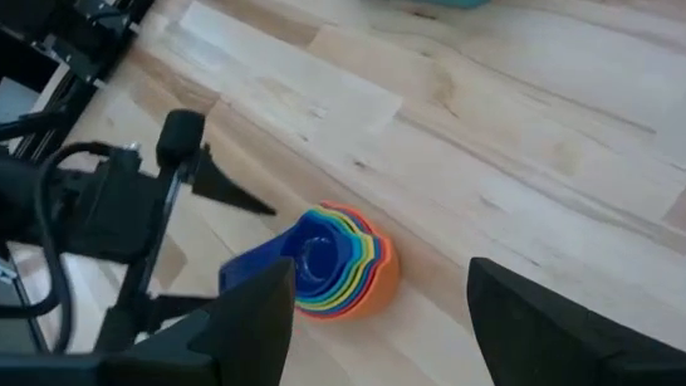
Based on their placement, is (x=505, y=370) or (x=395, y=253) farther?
(x=395, y=253)

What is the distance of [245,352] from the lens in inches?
2.63

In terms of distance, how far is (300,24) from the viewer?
48.0 cm

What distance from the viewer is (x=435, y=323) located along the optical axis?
30.1cm

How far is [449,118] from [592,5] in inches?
5.46

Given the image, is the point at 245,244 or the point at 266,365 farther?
the point at 245,244

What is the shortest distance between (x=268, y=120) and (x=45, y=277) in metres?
0.410

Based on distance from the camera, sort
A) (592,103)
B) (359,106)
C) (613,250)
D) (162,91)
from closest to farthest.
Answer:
(613,250)
(592,103)
(359,106)
(162,91)

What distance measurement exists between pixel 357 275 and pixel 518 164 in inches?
5.96

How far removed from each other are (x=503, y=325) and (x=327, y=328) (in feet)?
0.903

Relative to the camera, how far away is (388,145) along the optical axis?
369mm

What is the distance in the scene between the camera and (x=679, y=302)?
9.41 inches

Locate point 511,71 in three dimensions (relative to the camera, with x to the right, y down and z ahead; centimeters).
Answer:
(13.9, -10.0, 33.6)

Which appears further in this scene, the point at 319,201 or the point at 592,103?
the point at 319,201

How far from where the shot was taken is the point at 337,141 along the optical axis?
39.8 cm

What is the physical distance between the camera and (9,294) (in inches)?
23.61

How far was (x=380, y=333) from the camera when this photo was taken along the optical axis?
0.318m

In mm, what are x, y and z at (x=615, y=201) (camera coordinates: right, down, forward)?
(184, 6, 272)

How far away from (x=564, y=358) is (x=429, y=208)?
10.64 inches

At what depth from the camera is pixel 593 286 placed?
0.262m

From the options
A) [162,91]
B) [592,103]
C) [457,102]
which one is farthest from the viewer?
[162,91]

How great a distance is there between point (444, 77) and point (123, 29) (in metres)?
0.557

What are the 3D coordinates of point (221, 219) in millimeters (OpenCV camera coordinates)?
(-131, 29, 439)
